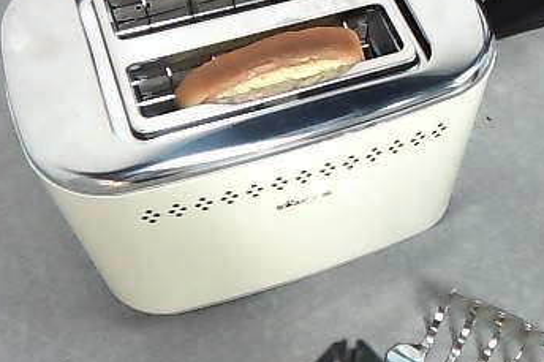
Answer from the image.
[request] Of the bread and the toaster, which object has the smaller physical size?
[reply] the bread
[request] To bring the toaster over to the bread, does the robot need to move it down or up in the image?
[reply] up
